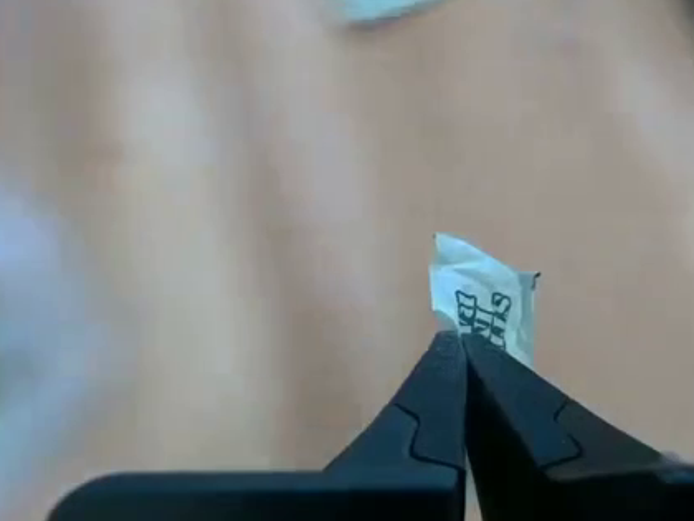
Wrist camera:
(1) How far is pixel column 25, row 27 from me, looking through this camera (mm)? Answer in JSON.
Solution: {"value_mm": 186}
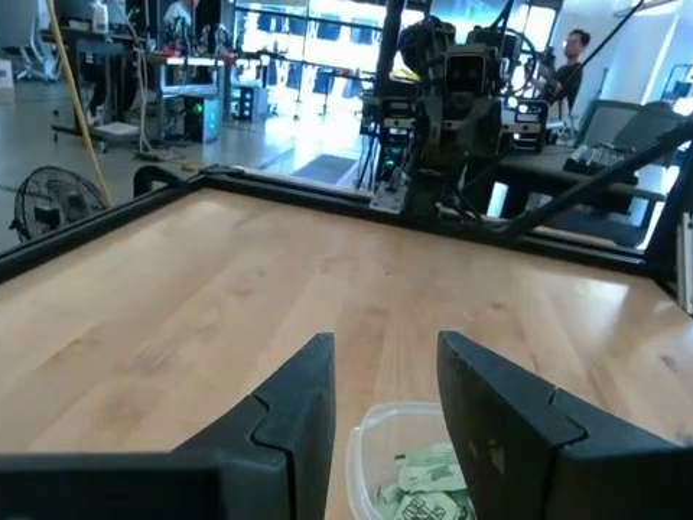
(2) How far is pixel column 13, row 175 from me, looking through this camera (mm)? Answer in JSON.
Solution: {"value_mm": 3190}
